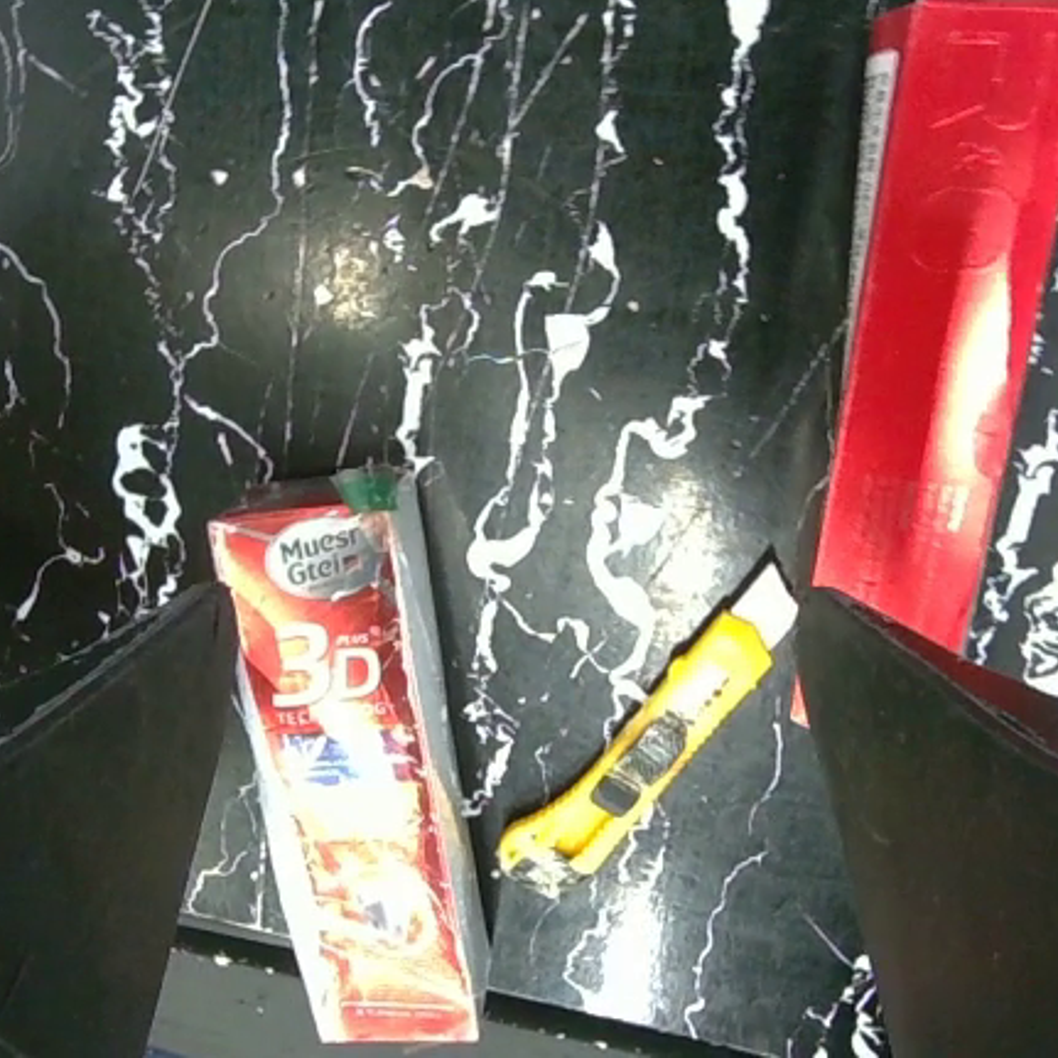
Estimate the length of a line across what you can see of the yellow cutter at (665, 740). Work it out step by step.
Actual span ≈ 2.5 cm
Opposite edges: (633, 711), (689, 763)
Span in the image = √((689 - 633)² + (763 - 711)²) = 76 px
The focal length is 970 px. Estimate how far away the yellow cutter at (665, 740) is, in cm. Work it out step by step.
Distance = focal length × actual span / span in the image = 970 × 2.5 / 76 = 31.9 cm
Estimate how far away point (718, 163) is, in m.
0.276
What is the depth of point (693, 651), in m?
0.310
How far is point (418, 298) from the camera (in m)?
0.303
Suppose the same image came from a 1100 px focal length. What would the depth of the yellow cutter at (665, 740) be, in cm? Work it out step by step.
Distance = focal length × actual span / span in the image = 1100 × 2.5 / 76 = 36.2 cm
